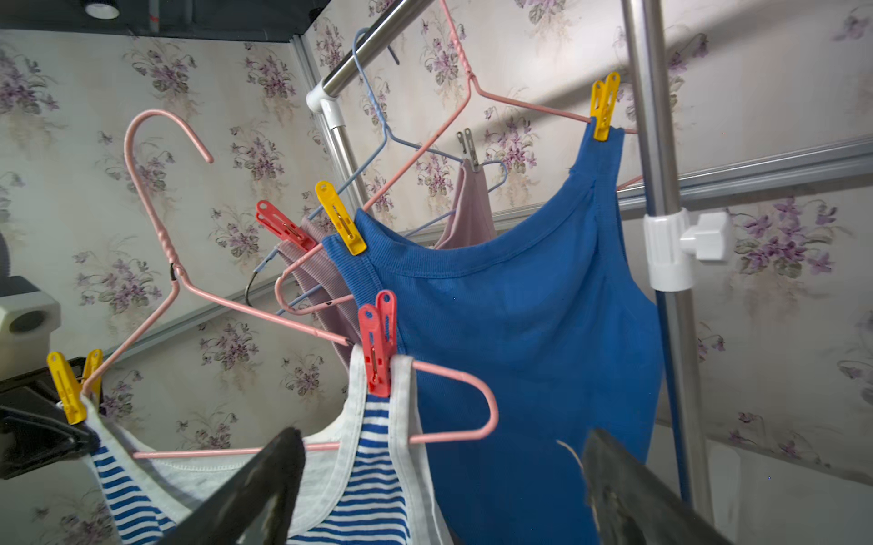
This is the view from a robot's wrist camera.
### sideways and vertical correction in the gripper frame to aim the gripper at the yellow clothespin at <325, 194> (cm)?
8.8 centimeters left, 3.3 centimeters up

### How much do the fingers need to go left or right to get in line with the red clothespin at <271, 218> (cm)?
15.2 centimeters left

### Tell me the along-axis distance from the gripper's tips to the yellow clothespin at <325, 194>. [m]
About 0.169 meters

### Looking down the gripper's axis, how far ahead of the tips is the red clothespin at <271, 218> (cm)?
About 19.9 centimeters

